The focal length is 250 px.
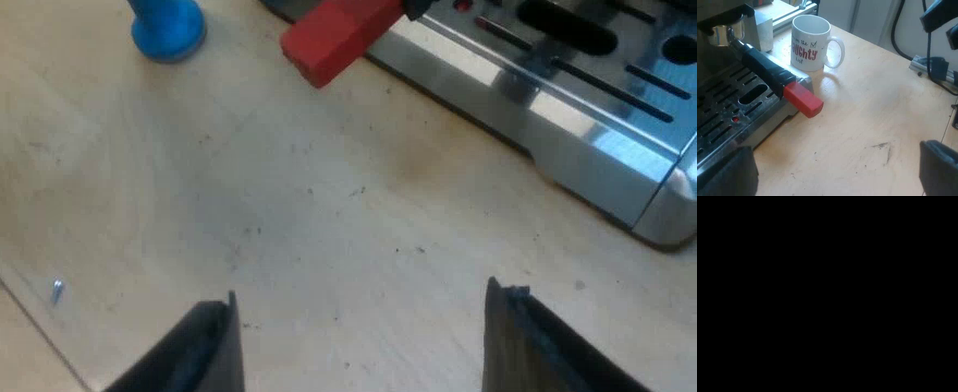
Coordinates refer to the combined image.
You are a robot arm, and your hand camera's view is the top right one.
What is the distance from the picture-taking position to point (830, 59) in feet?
1.980

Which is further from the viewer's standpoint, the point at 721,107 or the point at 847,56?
the point at 847,56

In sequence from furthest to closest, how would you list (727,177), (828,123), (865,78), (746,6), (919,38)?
(919,38)
(865,78)
(828,123)
(746,6)
(727,177)

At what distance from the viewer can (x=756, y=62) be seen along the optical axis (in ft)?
0.996

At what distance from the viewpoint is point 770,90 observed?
0.414 meters

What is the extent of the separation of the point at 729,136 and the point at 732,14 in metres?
0.157

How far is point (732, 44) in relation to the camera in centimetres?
31.4

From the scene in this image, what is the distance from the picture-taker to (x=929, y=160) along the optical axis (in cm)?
10.9

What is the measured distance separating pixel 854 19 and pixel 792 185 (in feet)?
3.870

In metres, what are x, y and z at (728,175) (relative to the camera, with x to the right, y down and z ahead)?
(-0.037, 0.026, 0.091)

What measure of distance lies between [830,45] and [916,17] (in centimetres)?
80.5

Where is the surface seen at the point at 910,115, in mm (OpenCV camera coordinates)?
(163, 24, 510)

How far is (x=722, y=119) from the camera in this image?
0.356m

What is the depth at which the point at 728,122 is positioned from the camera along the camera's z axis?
1.163 ft

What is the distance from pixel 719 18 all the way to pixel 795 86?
11.6cm

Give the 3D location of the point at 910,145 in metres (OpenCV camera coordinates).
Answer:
(0.146, 0.076, 0.454)

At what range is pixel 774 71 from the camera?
0.968 feet

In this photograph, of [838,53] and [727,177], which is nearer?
[727,177]

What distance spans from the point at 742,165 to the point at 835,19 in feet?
4.627

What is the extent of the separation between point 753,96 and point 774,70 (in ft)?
0.409

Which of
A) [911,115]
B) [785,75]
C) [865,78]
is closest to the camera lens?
[785,75]

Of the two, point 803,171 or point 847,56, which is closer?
point 803,171

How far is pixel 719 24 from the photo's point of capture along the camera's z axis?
287 millimetres
